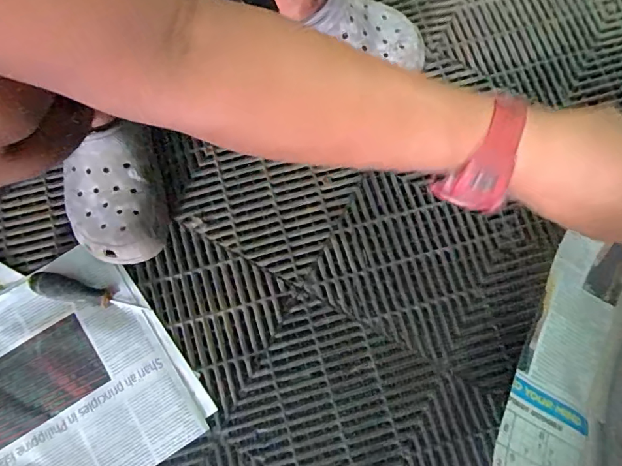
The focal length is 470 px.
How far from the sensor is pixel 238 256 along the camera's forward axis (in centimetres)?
61.2

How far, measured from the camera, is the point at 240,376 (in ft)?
1.866

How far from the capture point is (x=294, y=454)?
0.544 m

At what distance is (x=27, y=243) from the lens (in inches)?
23.66

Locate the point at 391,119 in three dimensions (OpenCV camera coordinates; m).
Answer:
(0.049, -0.070, 0.299)

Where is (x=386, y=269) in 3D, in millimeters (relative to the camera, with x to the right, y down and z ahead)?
(97, 50, 621)

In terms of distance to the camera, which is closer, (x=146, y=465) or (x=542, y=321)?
(x=542, y=321)

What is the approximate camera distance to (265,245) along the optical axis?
619 millimetres

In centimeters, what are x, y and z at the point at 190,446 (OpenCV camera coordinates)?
(-14.2, 25.1, 53.9)

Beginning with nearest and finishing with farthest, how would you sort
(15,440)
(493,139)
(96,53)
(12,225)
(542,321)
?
(96,53) < (493,139) < (542,321) < (15,440) < (12,225)

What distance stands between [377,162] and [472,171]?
0.209 feet

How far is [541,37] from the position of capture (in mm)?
743

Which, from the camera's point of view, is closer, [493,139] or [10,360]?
[493,139]

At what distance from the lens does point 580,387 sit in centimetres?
41.6

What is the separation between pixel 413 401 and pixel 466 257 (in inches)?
7.80

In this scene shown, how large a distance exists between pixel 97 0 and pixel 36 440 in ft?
1.695

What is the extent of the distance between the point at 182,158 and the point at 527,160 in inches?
18.16

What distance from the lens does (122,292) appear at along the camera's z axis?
583 millimetres

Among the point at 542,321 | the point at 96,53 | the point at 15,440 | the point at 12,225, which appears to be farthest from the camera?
the point at 12,225

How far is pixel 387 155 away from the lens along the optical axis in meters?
0.303

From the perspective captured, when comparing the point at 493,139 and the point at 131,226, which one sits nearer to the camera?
the point at 493,139

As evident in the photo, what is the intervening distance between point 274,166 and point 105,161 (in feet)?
0.704

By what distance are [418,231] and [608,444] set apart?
1.047ft
